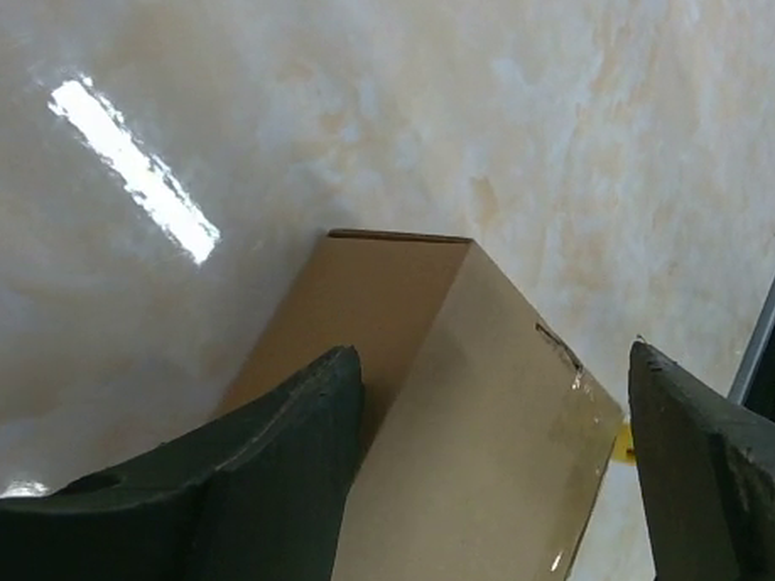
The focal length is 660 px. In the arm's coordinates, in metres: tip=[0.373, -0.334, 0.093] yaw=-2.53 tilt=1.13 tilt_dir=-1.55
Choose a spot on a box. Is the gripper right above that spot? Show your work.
Box: at (488, 428)
Going straight down, the gripper lands at: (447, 357)
Offset right in the image: about 0.016 m
Offset up in the image: about -0.021 m
Image right, in the arm's axes = (cos(yaw), sin(yaw)) = (cos(-2.53), sin(-2.53)) = (-0.819, -0.574)
Image up, in the arm's axes = (-sin(yaw), cos(yaw)) = (0.574, -0.819)
Move = offset right * image right + offset up * image up = 0.016 * (-0.819, -0.574) + (-0.021) * (0.574, -0.819) = (-0.025, 0.008) m
Goal = tip + move = (0.373, -0.334) + (-0.025, 0.008) = (0.348, -0.326) m
Distance to move = sqrt((-0.025)^2 + 0.008^2) = 0.026 m
Lined up (within 0.02 m)? 0.026 >= 0.02, so no
